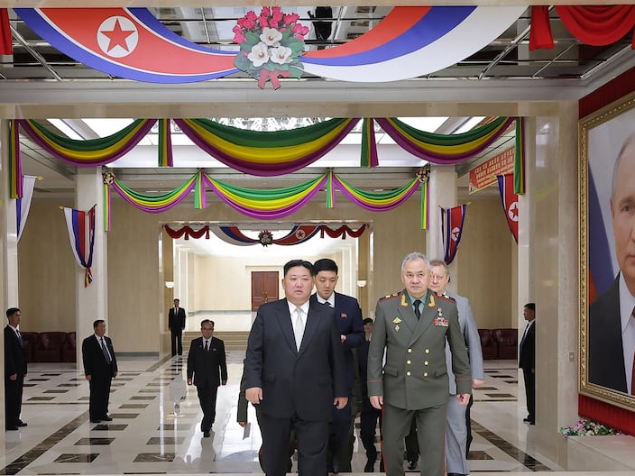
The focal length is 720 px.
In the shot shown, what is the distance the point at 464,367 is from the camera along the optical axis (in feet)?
15.2

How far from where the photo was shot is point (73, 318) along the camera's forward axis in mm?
18949

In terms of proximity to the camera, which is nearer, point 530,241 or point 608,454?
point 608,454

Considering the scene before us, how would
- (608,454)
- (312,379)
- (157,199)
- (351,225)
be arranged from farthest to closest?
(351,225)
(157,199)
(608,454)
(312,379)

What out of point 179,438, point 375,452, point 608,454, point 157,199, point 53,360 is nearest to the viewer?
point 608,454

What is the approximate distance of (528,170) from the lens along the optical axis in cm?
792

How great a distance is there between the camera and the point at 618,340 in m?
6.04

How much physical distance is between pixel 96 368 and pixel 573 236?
608 cm

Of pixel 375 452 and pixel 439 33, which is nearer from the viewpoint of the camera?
pixel 439 33

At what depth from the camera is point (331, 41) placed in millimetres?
6129

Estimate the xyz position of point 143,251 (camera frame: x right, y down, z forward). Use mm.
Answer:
(-4559, 367, 18831)

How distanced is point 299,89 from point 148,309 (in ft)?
42.6

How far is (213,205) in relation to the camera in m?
19.0

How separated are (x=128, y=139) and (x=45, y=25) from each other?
418cm

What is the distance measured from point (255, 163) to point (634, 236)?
411cm

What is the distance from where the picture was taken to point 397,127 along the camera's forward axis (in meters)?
8.18

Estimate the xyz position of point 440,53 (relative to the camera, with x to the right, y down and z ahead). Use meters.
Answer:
(0.75, -1.13, 4.45)

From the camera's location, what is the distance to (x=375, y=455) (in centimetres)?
688

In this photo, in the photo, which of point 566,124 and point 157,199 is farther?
point 157,199

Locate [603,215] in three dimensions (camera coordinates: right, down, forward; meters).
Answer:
(2.47, -0.20, 6.35)

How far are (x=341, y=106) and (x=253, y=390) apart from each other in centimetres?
352

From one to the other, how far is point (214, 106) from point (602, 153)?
3.52 m

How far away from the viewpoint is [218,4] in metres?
4.28
